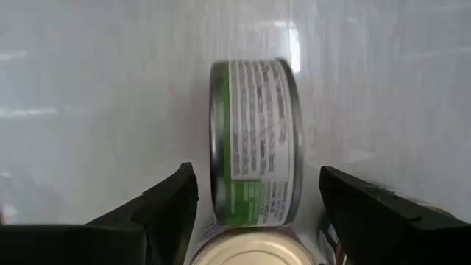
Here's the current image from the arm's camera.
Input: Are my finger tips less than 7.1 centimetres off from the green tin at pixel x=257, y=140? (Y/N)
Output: Y.
